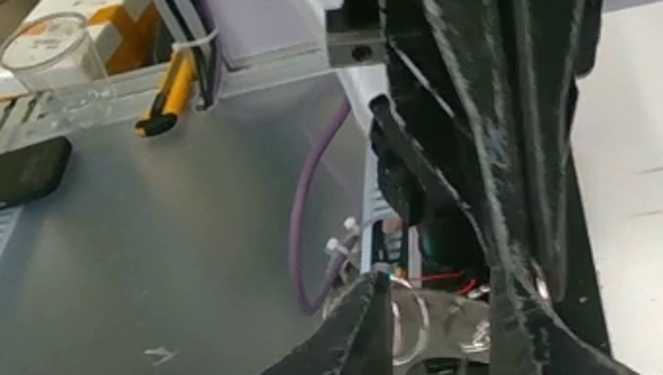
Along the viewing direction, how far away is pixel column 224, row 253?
Around 675 mm
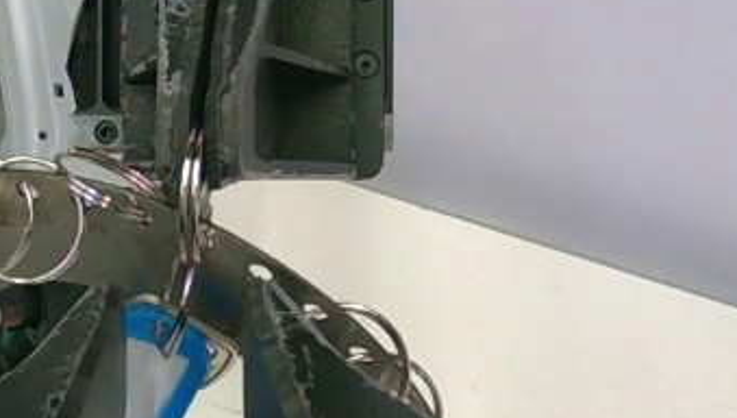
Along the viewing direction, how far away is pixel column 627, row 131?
Around 829 mm
